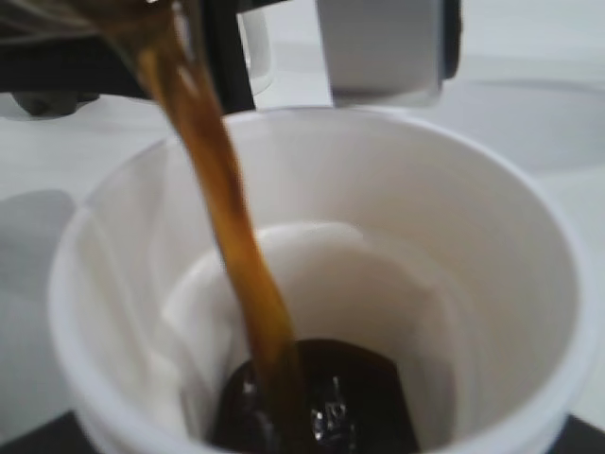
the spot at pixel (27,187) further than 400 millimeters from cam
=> nope
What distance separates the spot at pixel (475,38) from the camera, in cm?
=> 37.7 centimeters
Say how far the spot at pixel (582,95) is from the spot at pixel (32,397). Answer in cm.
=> 33.4 centimeters
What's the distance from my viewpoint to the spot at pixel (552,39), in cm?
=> 36.6 centimeters
